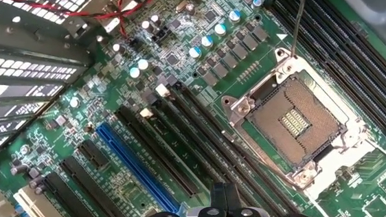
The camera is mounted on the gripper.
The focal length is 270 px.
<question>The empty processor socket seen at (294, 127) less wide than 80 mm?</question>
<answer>yes</answer>
